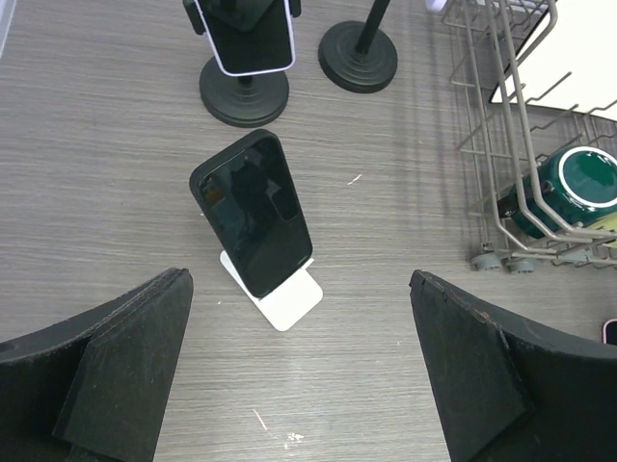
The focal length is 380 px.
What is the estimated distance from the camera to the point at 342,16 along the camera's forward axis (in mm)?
547

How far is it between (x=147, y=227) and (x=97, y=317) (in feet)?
1.124

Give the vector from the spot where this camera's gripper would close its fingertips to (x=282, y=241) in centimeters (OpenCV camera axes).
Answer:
(-2.0, -1.1, 18.7)

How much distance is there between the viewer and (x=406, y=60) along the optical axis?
544 mm

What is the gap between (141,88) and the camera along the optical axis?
0.458 metres

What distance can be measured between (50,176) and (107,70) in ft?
0.490

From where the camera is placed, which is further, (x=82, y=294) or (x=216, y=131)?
(x=216, y=131)

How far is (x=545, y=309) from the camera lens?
468mm

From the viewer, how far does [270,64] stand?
0.372 metres

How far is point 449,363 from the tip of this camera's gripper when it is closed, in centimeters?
6.2

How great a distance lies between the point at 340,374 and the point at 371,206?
0.655 feet

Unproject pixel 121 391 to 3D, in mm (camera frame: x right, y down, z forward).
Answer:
(-47, 39, 93)

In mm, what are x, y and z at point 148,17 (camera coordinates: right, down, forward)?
(-210, -282, 489)

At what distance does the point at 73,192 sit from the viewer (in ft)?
1.339

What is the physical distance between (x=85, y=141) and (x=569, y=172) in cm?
52.5

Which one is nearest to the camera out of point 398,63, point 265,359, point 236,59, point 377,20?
point 236,59

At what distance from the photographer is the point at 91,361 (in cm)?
8.0

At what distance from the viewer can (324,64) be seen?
1.659ft

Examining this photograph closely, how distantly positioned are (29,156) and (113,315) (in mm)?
421

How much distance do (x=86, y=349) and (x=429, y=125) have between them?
51.7 centimetres

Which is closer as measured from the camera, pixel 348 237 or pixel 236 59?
pixel 236 59

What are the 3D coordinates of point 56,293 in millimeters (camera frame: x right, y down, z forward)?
(-255, 61, 377)

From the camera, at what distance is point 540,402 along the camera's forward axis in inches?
2.73

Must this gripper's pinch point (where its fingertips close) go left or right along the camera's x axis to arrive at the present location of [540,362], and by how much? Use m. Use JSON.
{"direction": "right", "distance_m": 0.046}

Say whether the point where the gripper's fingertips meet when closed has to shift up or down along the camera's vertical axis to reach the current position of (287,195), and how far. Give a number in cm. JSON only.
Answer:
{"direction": "up", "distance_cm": 4.9}

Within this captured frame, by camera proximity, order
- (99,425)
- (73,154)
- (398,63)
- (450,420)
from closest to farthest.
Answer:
(99,425)
(450,420)
(73,154)
(398,63)

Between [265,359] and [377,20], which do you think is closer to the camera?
[265,359]
